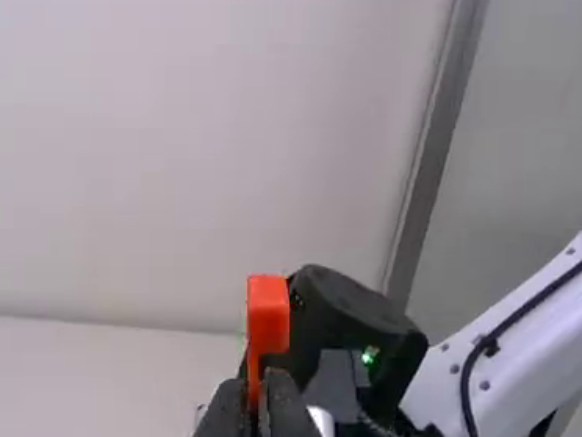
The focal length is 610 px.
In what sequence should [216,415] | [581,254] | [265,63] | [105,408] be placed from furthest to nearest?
[265,63]
[105,408]
[581,254]
[216,415]

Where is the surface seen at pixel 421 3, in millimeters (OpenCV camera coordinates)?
(180, -297, 840)

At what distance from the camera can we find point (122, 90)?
2.705ft

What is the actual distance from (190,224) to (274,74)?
0.259m

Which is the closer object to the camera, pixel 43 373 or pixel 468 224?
pixel 43 373

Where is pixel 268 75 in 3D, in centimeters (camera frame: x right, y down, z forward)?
(-3.2, -20.0, 84.8)

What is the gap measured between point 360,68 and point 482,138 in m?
0.215

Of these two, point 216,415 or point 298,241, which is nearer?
point 216,415

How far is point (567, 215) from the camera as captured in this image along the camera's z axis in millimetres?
993

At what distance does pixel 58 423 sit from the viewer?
2.455 feet

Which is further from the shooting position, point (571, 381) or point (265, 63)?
point (265, 63)

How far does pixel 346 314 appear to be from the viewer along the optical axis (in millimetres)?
278

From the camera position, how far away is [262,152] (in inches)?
35.16

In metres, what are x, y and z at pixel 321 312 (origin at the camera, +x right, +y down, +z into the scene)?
(0.013, 0.042, 0.280)

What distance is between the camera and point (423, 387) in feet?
1.150

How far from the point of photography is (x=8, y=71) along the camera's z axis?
0.790 m

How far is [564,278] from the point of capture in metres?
0.365

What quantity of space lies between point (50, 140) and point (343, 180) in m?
0.430

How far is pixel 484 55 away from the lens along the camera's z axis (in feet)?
2.838

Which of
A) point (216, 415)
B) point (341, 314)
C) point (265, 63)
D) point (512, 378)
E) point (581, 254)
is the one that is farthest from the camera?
point (265, 63)

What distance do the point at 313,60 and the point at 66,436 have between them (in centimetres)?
58.2

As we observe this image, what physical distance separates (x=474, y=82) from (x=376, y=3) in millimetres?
182

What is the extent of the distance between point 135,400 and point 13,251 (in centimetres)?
29.7
